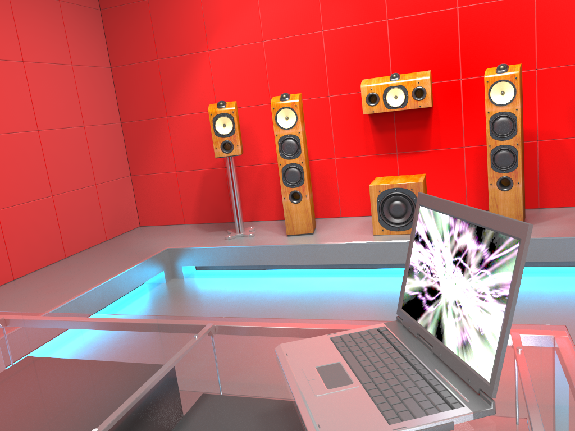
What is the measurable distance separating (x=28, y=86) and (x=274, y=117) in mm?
1831

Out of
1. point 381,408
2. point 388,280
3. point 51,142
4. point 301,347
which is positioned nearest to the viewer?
point 381,408

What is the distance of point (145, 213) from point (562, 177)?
140 inches

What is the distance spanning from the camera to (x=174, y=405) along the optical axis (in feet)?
2.85

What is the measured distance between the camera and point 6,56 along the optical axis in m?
3.49

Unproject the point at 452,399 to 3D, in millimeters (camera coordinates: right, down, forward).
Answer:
(252, 280, 759)

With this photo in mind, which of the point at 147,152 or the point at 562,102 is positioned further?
the point at 147,152

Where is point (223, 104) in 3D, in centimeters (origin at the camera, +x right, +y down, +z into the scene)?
(-48, -83, 372)

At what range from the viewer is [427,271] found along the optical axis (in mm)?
947

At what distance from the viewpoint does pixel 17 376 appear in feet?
3.43

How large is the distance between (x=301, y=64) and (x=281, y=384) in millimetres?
3454

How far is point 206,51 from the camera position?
13.9ft

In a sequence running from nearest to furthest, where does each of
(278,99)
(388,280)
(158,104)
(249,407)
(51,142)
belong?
(249,407) < (388,280) < (278,99) < (51,142) < (158,104)

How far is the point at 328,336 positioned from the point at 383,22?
129 inches

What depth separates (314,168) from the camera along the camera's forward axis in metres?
4.16

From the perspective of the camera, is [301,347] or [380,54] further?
[380,54]

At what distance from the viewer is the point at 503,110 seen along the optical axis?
3.14m

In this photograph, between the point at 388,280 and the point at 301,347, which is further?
the point at 388,280

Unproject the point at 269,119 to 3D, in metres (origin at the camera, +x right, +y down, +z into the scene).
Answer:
(-0.15, -0.81, 4.19)

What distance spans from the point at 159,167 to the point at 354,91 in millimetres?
1925

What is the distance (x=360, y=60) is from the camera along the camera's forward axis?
3.85m

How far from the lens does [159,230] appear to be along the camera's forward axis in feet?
14.9

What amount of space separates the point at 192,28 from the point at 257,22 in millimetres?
587
